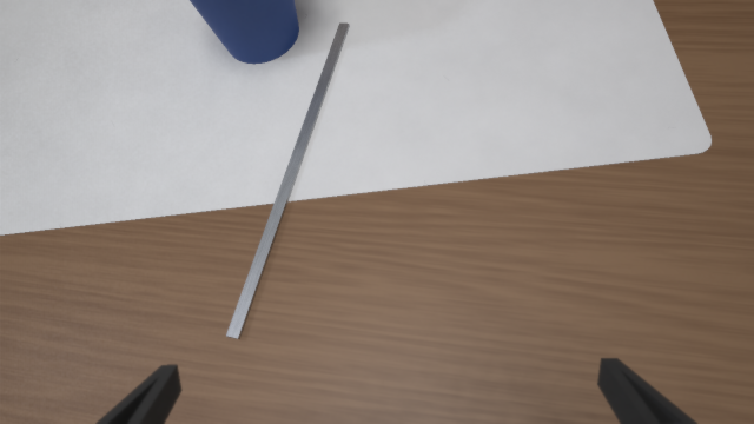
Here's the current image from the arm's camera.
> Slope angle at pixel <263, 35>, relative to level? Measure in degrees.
82 degrees
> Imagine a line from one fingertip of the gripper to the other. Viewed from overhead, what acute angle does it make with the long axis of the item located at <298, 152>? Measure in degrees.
76 degrees
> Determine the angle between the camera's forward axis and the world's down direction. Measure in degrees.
28 degrees
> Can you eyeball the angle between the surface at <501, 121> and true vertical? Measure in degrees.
90 degrees
